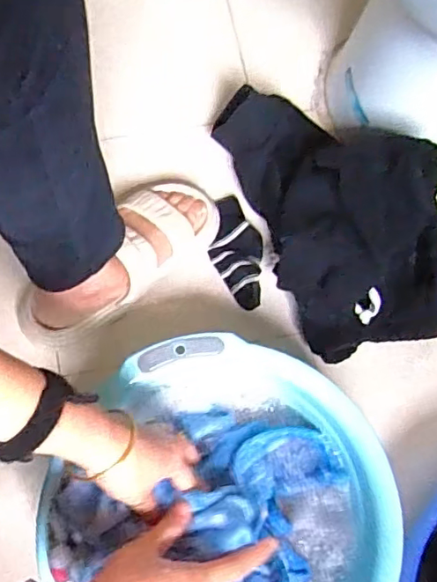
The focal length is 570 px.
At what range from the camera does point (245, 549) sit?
0.47 metres

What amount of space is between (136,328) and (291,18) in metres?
0.46

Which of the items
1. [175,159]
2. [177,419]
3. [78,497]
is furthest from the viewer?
[175,159]

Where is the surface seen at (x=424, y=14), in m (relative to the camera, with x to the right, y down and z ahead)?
(0.178, -0.240, 0.495)

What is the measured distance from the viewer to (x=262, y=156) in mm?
646

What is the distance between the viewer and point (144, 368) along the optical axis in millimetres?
539

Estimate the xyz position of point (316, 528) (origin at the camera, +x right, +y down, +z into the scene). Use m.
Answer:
(0.094, 0.227, 0.549)

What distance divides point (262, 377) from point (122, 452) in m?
0.19

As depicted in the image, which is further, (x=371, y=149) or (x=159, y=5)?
(x=159, y=5)

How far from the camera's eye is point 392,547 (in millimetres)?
513

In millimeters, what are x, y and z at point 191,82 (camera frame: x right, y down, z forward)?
(-35, -269, 732)

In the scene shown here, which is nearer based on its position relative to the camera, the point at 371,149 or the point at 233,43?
the point at 371,149

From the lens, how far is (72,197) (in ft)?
1.35

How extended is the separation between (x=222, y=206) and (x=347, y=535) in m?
0.39

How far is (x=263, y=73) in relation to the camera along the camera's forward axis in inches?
29.03

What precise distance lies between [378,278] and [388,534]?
24.6 centimetres

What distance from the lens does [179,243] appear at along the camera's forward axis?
655 millimetres

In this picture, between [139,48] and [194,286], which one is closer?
[194,286]

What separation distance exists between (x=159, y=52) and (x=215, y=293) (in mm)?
329

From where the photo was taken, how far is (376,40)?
0.66 metres

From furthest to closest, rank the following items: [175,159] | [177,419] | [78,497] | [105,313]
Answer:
[175,159] → [105,313] → [177,419] → [78,497]

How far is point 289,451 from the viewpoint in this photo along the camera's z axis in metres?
0.57

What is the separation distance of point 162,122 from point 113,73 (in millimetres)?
94
